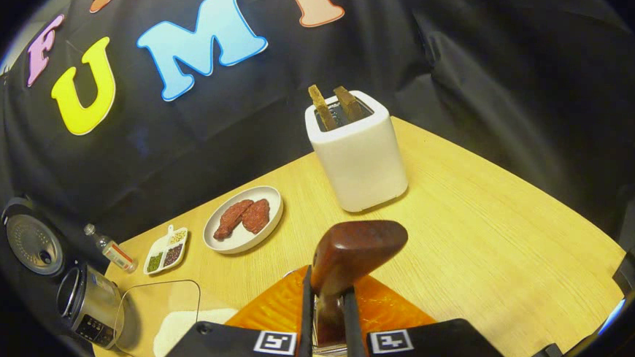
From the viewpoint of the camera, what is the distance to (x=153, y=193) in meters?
0.653

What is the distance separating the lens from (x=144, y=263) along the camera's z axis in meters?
0.461

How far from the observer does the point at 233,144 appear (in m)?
0.685

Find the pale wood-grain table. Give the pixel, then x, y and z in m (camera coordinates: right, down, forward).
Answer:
(499, 246), at (0.221, 0.098, 0.211)

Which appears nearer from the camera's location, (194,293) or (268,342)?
(268,342)

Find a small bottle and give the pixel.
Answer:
[109,250]

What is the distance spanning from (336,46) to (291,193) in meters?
0.552

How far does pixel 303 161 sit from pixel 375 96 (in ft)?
1.273

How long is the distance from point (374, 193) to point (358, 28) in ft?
2.177

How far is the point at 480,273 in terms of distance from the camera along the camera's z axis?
199 millimetres

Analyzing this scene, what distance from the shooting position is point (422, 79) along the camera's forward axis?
0.701 m

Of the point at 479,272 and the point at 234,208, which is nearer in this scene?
the point at 479,272

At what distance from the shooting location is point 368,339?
0.064m

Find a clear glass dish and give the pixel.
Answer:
[160, 319]

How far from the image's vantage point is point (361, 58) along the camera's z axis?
0.684 meters

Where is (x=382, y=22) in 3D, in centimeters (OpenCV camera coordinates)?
(21.6, -60.1, 61.0)

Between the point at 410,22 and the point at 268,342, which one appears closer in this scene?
the point at 268,342

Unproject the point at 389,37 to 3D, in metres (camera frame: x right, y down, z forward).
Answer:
(0.241, -0.544, 0.635)

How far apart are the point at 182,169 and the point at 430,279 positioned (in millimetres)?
729

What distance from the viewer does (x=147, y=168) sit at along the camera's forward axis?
2.023 feet
